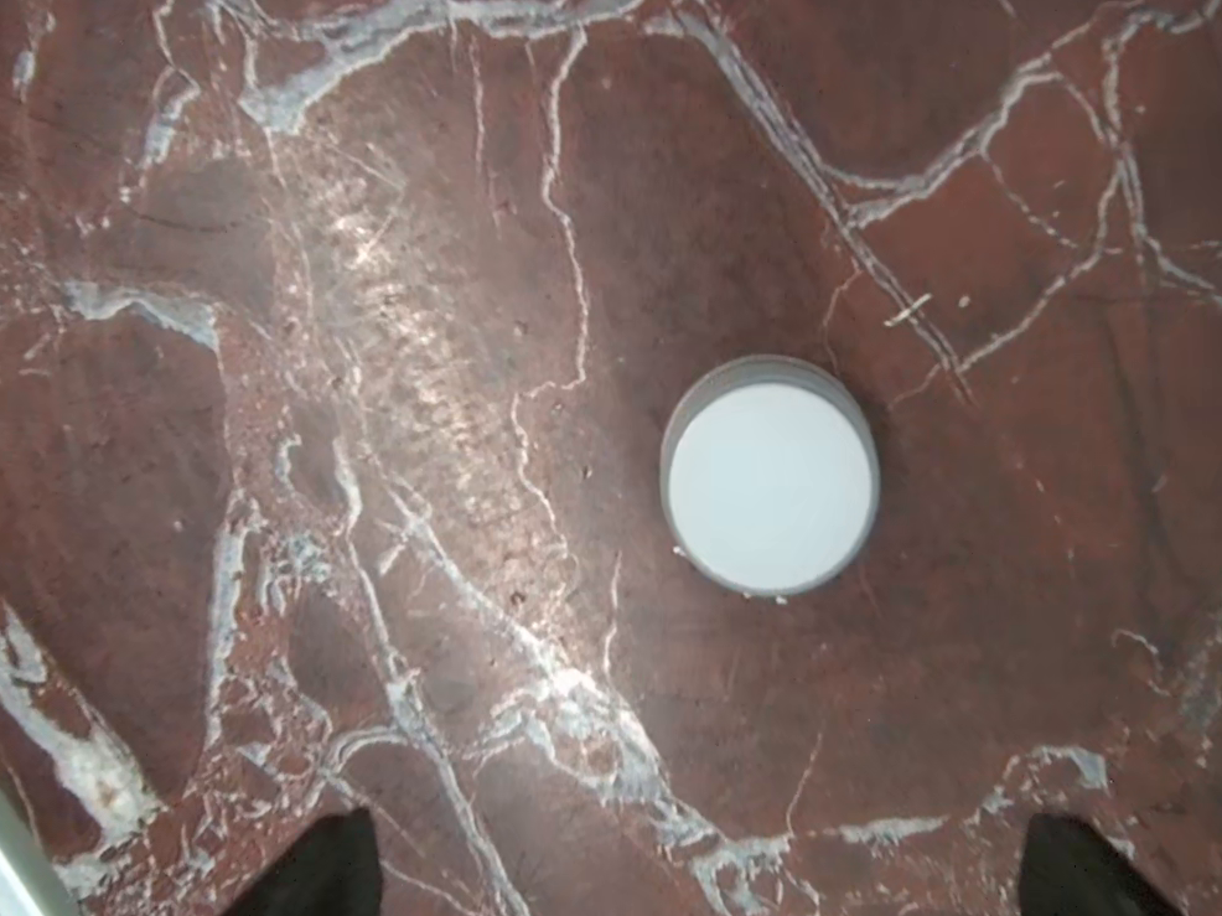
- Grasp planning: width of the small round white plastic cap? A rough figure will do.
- approx. 4 centimetres
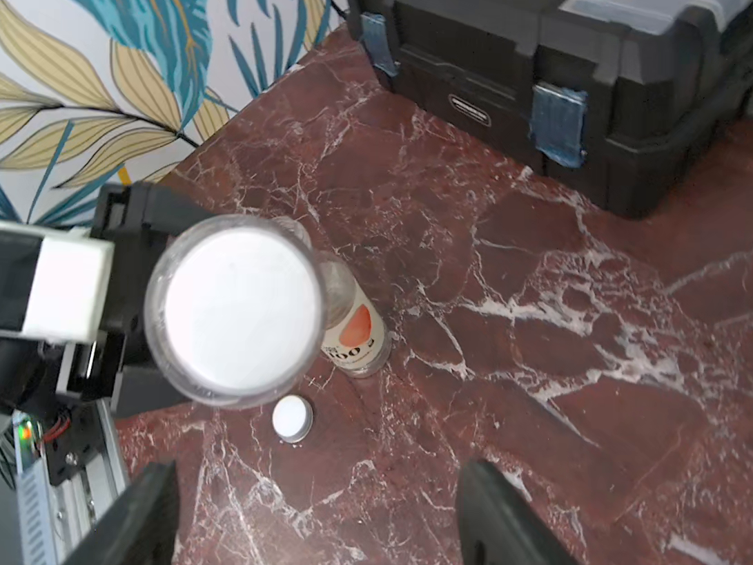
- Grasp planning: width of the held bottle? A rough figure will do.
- approx. 4 centimetres
